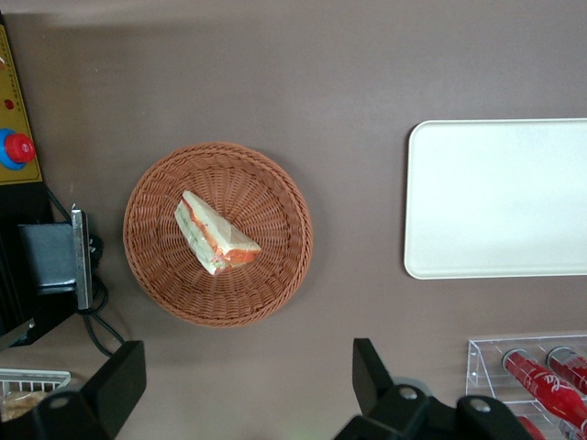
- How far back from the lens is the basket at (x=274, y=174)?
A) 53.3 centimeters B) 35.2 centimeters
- A
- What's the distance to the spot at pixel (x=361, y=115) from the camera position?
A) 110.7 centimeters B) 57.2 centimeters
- B
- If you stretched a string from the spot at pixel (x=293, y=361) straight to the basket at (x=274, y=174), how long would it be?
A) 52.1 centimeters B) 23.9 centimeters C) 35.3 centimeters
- C
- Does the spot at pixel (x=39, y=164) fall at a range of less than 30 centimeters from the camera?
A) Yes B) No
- B
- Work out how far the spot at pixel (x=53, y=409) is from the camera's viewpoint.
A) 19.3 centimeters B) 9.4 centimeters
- B
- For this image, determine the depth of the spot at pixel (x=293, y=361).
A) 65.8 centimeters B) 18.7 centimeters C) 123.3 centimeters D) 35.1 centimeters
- A
